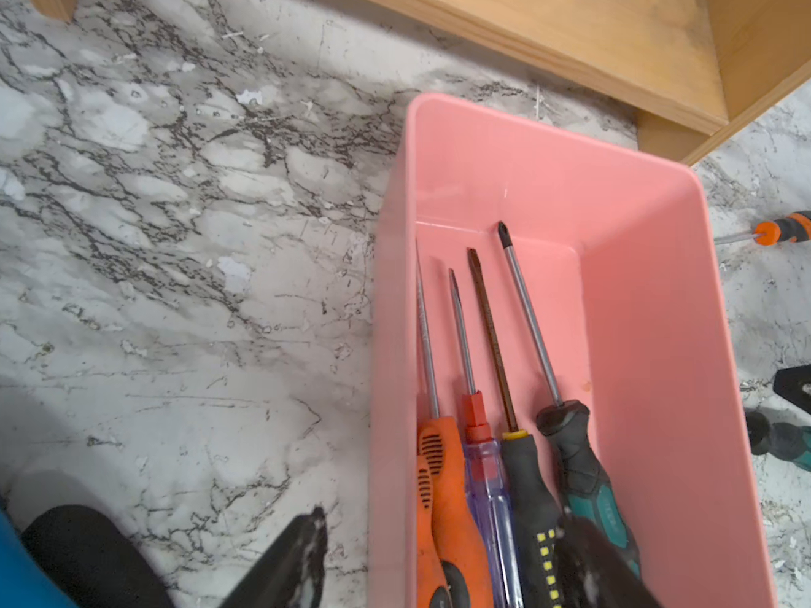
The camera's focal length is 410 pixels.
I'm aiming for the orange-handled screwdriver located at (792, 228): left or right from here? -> right
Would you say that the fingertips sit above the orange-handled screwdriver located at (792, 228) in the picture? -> no
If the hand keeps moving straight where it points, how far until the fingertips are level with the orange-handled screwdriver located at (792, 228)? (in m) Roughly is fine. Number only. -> 0.28
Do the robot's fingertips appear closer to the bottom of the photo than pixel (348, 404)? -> yes
